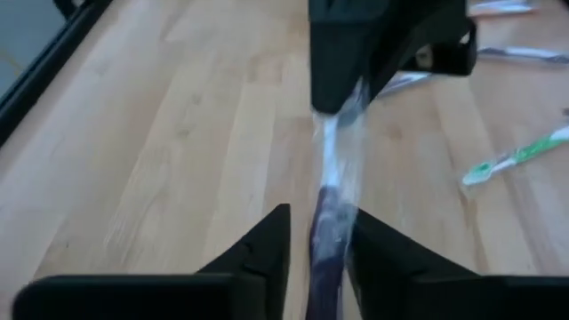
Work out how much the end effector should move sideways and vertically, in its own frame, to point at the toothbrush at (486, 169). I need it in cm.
The gripper should go 18.6 cm right and 4.7 cm down.
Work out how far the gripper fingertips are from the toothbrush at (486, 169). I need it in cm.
25.4 cm in a straight line.
